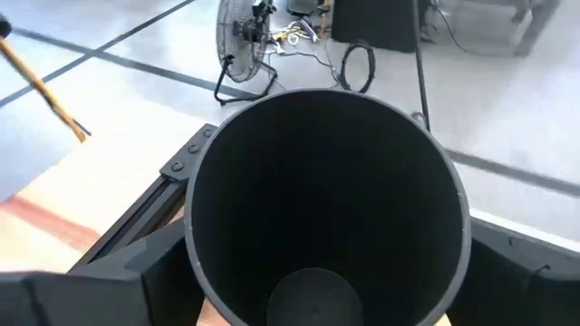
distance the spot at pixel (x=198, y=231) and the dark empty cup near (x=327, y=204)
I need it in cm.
6.9cm
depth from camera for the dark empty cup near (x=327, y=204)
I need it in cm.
13.5cm
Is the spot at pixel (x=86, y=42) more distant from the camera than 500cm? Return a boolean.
False
